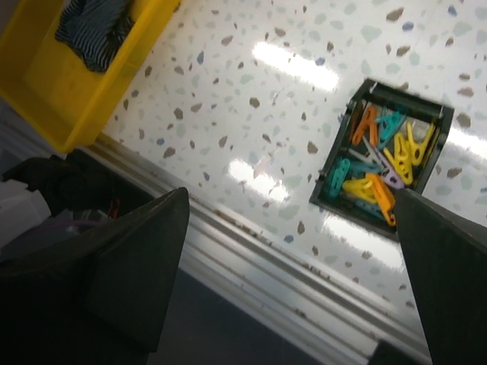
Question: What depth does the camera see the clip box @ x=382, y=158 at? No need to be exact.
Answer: 49cm

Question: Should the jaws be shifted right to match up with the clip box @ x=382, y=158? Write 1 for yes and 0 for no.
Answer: 1

